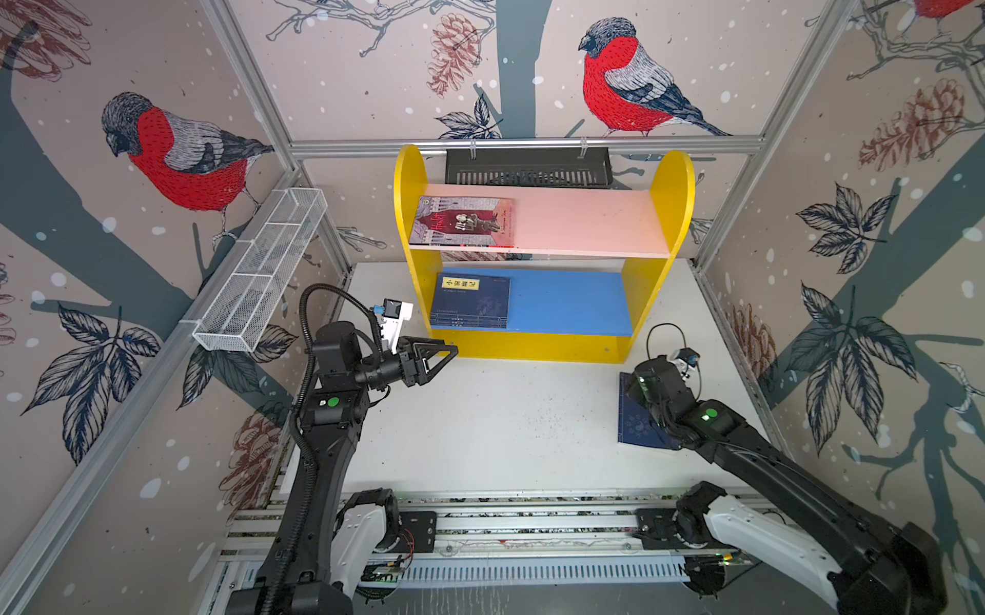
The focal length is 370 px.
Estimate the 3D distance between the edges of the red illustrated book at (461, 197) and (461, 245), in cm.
12.1
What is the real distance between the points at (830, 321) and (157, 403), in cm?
120.7
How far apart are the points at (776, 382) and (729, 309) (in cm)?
25.6
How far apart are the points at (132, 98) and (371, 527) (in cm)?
76.9
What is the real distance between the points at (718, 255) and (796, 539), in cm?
85.2
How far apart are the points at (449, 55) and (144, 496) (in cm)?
98.2
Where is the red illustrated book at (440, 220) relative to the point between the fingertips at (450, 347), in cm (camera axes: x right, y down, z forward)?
-2.5, -24.4, 3.7
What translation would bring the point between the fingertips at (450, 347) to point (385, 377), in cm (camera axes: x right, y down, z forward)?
-9.8, 4.0, -7.5
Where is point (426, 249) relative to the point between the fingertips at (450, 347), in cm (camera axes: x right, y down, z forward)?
-4.7, -18.4, 1.1
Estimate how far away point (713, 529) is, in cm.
62.0
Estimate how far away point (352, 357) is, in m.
0.582
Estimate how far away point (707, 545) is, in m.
0.724
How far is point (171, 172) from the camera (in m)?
0.641
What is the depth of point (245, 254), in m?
0.755
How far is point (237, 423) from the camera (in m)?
0.798
